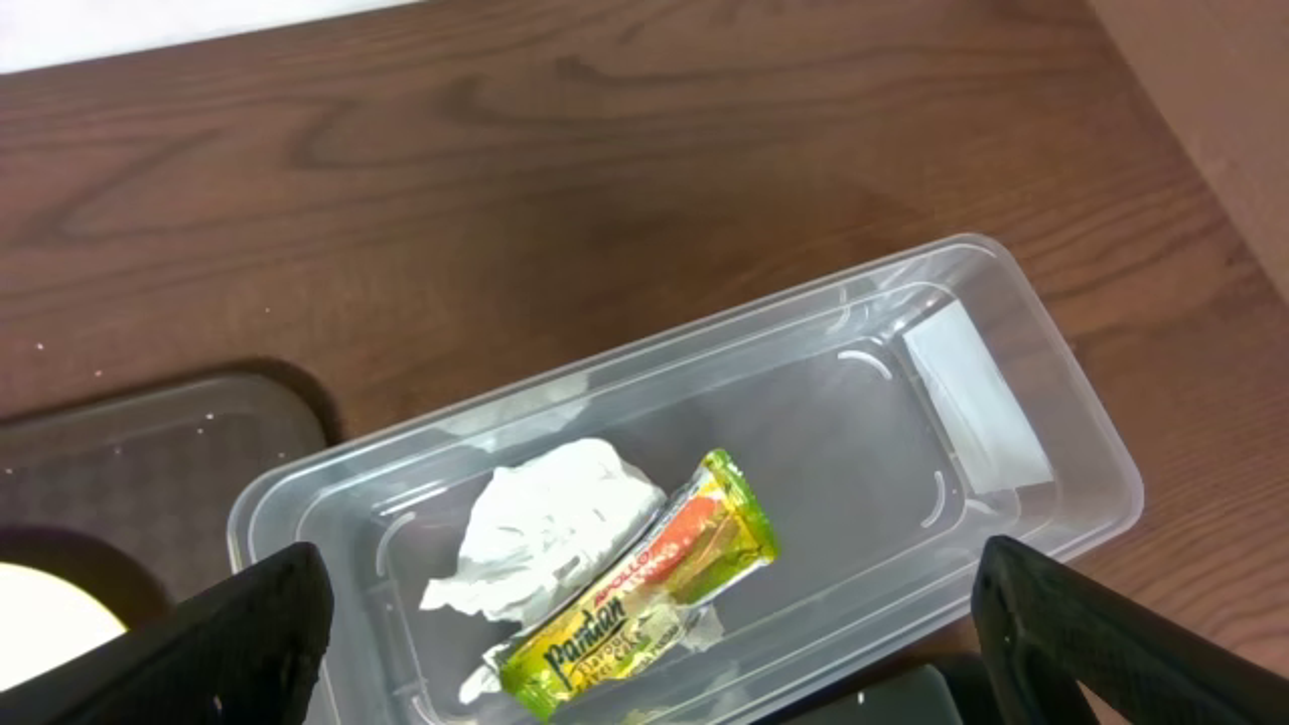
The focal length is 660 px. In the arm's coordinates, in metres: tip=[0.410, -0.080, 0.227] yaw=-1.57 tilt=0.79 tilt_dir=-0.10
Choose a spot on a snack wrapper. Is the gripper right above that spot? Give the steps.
Snack wrapper: at (709, 542)
Where the gripper would land: (594, 600)
Offset right in the image ≈ 0.049 m
Offset up in the image ≈ 0.024 m
Image right, in the arm's axes = (cos(yaw), sin(yaw)) = (cos(-1.57), sin(-1.57)) = (0.001, -1.000)
Image up, in the arm's axes = (-sin(yaw), cos(yaw)) = (1.000, 0.001)
Move = offset right * image right + offset up * image up = 0.049 * (0.001, -1.000) + 0.024 * (1.000, 0.001) = (0.024, -0.049) m
Goal = tip + move = (0.410, -0.080) + (0.024, -0.049) = (0.434, -0.129) m
Distance to move = sqrt(0.024^2 + (-0.049)^2) = 0.055 m
Lined up (within 0.02 m)? 0.055 >= 0.02, so no
